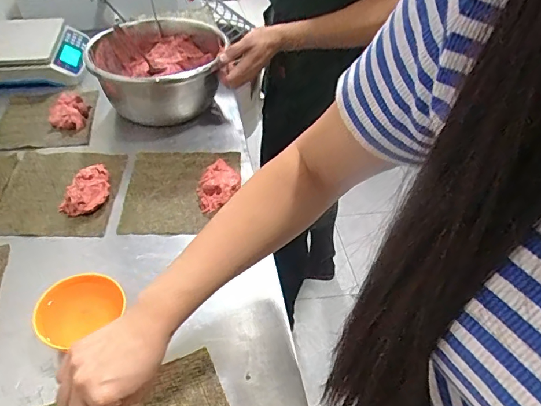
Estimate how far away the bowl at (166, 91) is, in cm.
85.9
